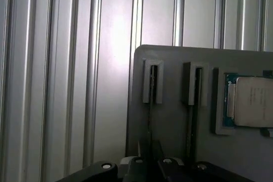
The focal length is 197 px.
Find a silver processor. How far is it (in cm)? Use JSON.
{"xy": [254, 101], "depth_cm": 16.4}
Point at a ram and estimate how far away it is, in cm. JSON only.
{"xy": [150, 122], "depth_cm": 17.5}
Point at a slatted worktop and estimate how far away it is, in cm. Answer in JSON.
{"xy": [73, 74], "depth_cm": 18.7}
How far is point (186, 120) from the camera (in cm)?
17.7
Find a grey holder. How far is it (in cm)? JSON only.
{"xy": [174, 57], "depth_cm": 17.9}
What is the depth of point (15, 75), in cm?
18.6
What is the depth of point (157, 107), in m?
0.178
